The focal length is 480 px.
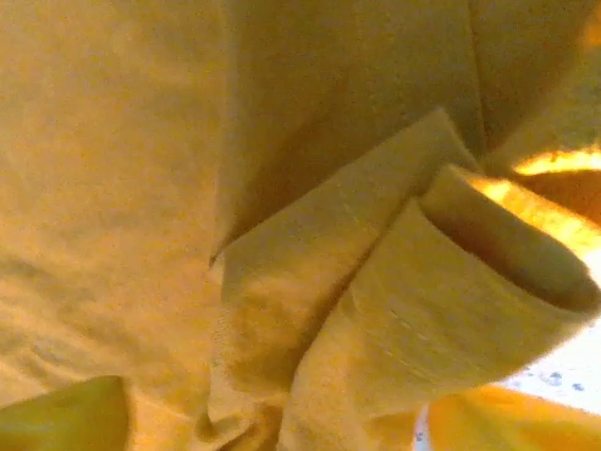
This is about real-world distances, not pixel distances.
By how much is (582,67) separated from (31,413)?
114mm

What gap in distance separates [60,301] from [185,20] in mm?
110

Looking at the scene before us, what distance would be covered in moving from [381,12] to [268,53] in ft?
0.088

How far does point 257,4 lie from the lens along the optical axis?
10.7cm

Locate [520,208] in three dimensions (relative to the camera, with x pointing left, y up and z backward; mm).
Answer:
(-46, 4, -103)

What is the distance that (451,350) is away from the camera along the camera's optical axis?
8.6cm

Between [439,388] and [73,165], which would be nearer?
[439,388]

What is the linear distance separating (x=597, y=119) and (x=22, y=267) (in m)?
0.176

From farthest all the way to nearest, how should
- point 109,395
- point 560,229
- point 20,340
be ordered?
point 20,340, point 560,229, point 109,395

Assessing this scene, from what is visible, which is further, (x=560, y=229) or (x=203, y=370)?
(x=203, y=370)

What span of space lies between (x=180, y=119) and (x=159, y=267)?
0.156ft

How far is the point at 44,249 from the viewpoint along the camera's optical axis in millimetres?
159

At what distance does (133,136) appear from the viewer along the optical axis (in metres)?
0.131

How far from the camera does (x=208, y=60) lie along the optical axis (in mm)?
116

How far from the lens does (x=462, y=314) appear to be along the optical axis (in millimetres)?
84

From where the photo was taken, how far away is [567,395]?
121 mm

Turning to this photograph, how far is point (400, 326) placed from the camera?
0.295 ft

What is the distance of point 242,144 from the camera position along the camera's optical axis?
121 millimetres

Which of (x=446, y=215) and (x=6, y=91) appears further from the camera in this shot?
(x=6, y=91)

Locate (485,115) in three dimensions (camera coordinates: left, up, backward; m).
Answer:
(-0.038, 0.023, -0.102)

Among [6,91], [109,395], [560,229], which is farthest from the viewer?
[6,91]

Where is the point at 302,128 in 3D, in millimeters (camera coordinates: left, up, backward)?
(0, 23, -115)

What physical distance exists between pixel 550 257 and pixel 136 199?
10.7 cm
